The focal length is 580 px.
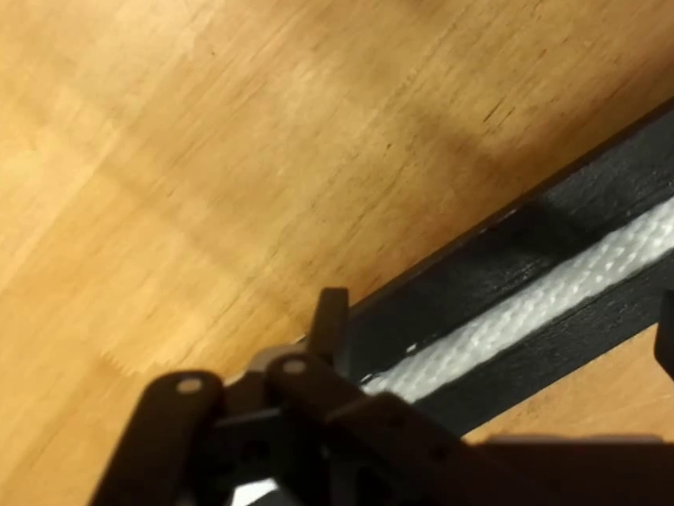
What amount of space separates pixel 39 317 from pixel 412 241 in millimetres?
187

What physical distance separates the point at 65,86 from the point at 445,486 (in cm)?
25.8

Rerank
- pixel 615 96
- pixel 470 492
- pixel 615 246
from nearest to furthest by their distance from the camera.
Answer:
1. pixel 470 492
2. pixel 615 246
3. pixel 615 96

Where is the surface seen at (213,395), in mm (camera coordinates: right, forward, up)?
(-22, 108, -26)

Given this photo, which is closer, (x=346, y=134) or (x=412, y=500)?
(x=412, y=500)

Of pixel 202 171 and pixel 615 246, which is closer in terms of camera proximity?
pixel 615 246

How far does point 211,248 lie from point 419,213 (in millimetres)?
100

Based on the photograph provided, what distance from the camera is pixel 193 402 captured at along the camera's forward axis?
10.5 cm

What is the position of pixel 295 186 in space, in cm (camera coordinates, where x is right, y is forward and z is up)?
(-1.8, 27.0, 3.1)

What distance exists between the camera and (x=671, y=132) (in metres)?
0.191

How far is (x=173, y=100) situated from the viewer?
26.6cm

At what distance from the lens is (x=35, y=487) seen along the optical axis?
331 mm

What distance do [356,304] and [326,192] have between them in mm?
64

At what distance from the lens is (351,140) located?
261 millimetres

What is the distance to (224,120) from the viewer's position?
0.266m

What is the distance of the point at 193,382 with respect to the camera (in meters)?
0.110

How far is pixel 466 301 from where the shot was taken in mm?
216
